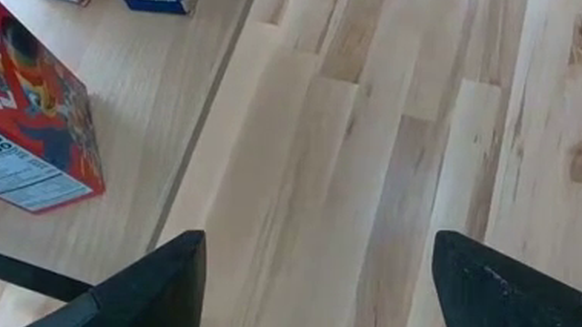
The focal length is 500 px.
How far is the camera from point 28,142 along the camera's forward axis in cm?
21.1

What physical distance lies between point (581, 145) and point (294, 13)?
287mm

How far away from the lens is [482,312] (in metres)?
0.085

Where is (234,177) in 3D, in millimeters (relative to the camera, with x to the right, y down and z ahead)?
(-50, 12, 437)

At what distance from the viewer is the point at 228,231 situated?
41.9 centimetres

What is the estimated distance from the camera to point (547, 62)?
0.456 meters

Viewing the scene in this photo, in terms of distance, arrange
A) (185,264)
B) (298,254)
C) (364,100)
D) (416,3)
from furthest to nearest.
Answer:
(416,3)
(364,100)
(298,254)
(185,264)

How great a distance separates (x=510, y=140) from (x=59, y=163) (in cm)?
36.0

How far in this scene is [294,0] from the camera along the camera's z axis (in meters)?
0.499

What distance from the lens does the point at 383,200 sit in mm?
421

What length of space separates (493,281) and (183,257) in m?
0.053

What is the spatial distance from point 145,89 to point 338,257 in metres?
0.204

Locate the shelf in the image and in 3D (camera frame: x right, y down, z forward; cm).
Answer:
(172, 59), at (-7.4, -6.5, 30.9)

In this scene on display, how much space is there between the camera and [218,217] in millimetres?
424

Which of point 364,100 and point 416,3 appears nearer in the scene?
point 364,100

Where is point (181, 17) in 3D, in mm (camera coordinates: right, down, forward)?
(-71, -94, 320)

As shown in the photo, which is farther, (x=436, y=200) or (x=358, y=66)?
(x=358, y=66)

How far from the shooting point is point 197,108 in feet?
0.971
